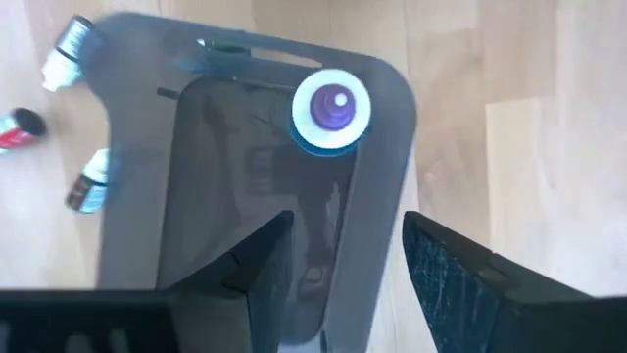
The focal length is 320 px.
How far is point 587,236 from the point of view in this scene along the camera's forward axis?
0.215 metres

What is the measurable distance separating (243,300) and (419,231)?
5.0cm

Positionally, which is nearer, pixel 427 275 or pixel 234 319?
pixel 234 319

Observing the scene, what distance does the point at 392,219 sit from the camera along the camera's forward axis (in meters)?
0.214

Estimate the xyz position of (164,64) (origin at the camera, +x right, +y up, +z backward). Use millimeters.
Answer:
(-93, 70, -199)

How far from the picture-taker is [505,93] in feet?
0.665

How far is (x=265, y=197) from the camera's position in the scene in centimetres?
21.2

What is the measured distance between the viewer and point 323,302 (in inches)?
8.75

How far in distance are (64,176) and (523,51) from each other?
0.307 metres

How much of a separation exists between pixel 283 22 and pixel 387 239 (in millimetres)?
155

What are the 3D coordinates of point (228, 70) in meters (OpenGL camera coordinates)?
(-0.053, 0.066, -0.200)

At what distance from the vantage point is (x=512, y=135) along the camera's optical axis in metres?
0.206

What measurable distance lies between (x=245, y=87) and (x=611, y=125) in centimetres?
23.5

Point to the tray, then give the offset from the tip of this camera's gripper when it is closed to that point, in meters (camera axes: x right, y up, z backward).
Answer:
(387, 176), offset (0.038, 0.018, -0.101)

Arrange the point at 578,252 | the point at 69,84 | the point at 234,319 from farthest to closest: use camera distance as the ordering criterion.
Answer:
1. the point at 578,252
2. the point at 69,84
3. the point at 234,319

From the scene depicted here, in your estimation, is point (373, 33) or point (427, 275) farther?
point (373, 33)

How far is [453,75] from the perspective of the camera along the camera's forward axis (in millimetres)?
201

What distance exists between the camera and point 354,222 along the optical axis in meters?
0.214
